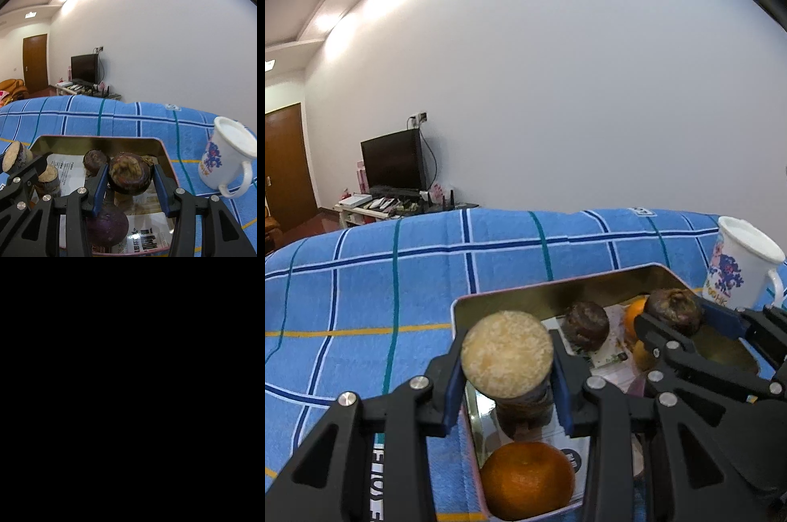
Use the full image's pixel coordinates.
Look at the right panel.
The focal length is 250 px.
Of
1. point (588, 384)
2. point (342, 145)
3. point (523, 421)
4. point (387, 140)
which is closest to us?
point (588, 384)

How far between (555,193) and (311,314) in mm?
1216

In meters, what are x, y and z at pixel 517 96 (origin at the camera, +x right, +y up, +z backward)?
(-0.027, 0.864, -1.084)

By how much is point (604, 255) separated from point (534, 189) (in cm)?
111.9

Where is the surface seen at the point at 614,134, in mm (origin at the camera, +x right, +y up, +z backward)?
(416, 588, -975)

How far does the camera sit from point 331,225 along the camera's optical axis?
256.1 cm

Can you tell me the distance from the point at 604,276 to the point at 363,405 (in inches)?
7.70

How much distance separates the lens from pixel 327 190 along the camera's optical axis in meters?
2.631

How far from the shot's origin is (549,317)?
214 millimetres

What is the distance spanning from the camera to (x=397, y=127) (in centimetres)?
152.8

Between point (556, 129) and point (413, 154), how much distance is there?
94.5 centimetres

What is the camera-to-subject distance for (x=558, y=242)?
0.255 metres

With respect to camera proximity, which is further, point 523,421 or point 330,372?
point 330,372

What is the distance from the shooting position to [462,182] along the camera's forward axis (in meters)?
1.504

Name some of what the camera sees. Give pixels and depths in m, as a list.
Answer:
- blue checked cloth (394, 273): 0.223 m
- mandarin (527, 480): 0.073 m
- metal tin (515, 299): 0.188 m

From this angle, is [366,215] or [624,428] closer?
[624,428]

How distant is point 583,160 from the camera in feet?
3.644

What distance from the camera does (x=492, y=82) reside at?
108.9 cm
